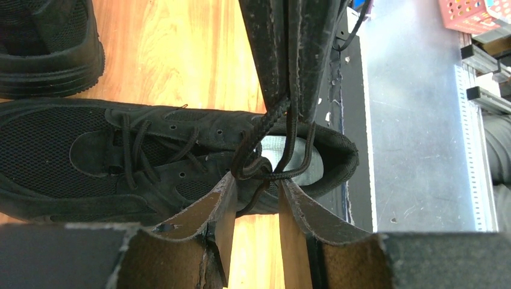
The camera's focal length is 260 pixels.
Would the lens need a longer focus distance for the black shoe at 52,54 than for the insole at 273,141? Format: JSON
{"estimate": "no"}
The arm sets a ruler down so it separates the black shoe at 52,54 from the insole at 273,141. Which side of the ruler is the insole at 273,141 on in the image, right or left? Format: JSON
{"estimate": "right"}
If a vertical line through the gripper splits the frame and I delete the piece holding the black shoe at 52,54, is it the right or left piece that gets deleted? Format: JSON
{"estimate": "left"}
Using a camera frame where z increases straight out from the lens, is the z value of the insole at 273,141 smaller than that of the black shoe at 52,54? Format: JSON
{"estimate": "no"}
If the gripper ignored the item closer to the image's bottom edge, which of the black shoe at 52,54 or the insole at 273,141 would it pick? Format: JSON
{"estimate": "the black shoe"}
